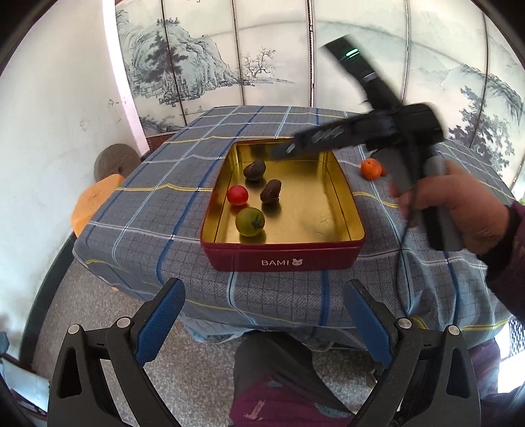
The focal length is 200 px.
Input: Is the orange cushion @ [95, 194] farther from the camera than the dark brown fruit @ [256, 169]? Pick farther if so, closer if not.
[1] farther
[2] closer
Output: [1] farther
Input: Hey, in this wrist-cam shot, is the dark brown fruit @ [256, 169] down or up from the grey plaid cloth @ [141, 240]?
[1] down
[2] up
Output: [2] up
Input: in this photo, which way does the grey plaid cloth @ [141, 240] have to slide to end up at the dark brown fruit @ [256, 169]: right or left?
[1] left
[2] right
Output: [2] right
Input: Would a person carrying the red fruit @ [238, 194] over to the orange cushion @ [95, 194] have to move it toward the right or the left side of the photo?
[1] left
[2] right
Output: [1] left
